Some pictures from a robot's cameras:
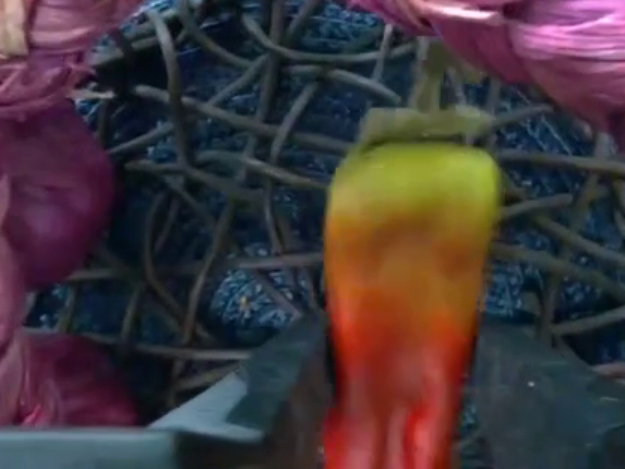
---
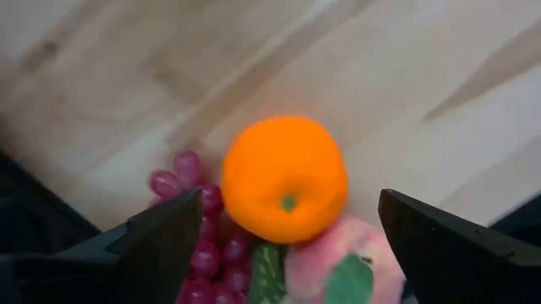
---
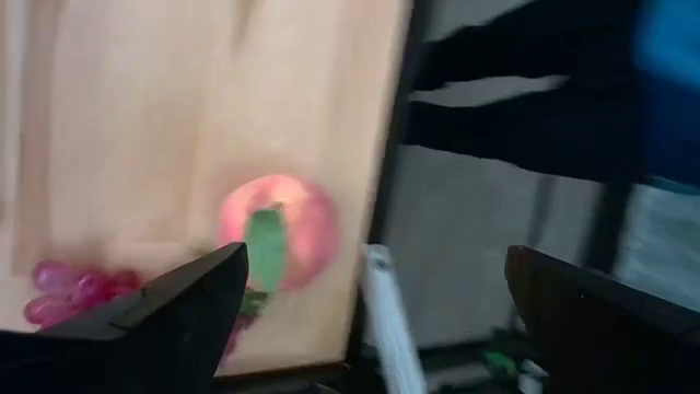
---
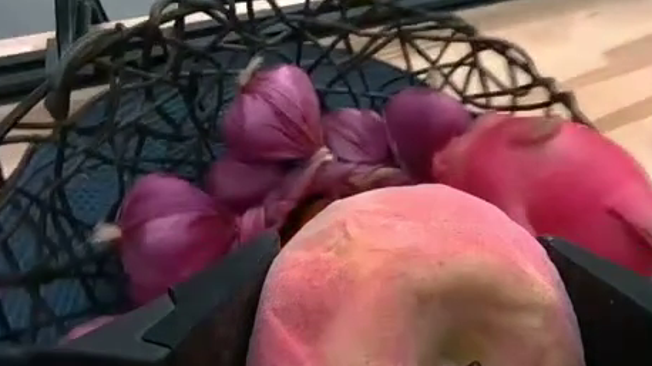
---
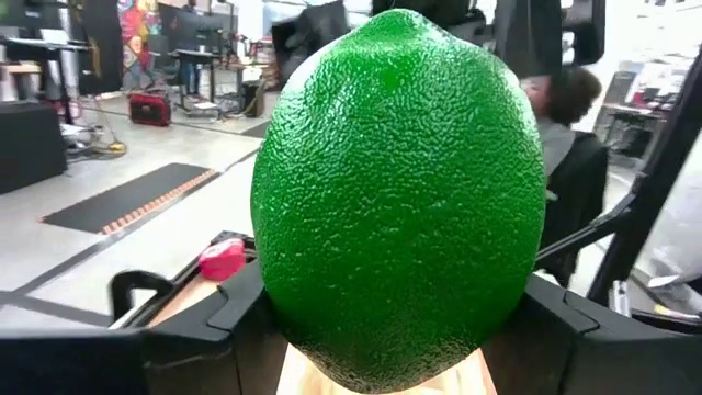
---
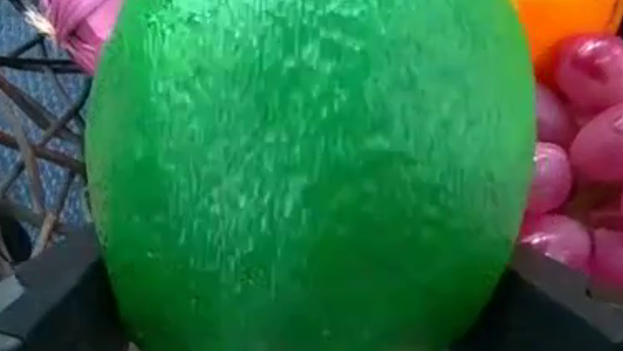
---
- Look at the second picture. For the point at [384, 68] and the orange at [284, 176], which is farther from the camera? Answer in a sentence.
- It would be the point at [384, 68].
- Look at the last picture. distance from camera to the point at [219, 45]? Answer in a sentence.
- It's 6.1 cm away.
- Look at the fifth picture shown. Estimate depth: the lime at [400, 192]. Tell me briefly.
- Depth: 6.3 cm.
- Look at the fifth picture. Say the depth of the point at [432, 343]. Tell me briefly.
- About 6.9 cm from the camera.
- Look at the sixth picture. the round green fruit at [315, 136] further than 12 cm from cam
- No
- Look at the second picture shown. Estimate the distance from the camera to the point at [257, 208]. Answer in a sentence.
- I'd say 15.9 cm.
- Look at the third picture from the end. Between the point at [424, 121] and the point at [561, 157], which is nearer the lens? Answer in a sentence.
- The point at [561, 157] is closest.
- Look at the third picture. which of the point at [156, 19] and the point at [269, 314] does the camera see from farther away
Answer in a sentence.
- The point at [269, 314] is the more distant one.
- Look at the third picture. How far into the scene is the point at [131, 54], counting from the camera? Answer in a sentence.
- It's roughly 21.8 cm from the lens.
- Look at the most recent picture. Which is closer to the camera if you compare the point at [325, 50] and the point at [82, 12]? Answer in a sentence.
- The closer one is the point at [325, 50].
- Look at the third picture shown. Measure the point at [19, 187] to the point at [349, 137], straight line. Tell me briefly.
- Looks like 22.3 cm.
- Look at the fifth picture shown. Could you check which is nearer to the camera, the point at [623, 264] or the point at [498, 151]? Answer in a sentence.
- I'd say the point at [498, 151].
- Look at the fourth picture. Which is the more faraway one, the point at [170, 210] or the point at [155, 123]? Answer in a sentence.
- It's the point at [155, 123].
